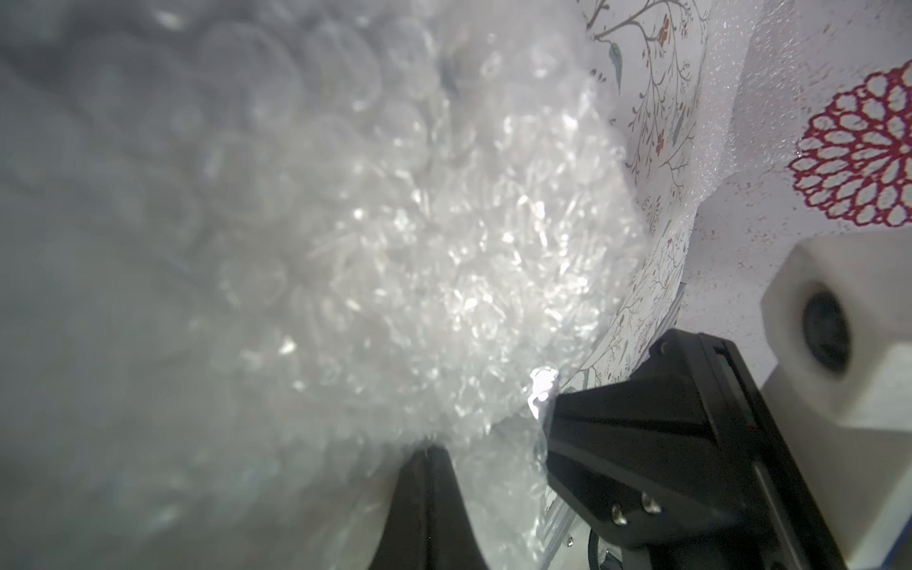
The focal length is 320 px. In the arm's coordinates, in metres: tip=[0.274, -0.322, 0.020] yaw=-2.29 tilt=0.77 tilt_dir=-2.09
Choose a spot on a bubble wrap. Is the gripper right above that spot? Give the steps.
Bubble wrap: at (302, 256)
Going straight down, the gripper lands at: (374, 399)
Offset right in the image: about -0.031 m
Offset up in the image: about 0.064 m
Image right, in the arm's axes = (cos(yaw), sin(yaw)) = (cos(-2.29), sin(-2.29)) = (-0.659, -0.752)
Image up, in the arm's axes = (-sin(yaw), cos(yaw)) = (0.752, -0.659)
Move = offset right * image right + offset up * image up = -0.031 * (-0.659, -0.752) + 0.064 * (0.752, -0.659) = (0.069, -0.019) m
Goal = tip + move = (0.274, -0.322) + (0.069, -0.019) = (0.343, -0.341) m
Length of the move = sqrt(0.069^2 + (-0.019)^2) = 0.072 m
Lined up (within 0.02 m)? 0.072 >= 0.02, so no
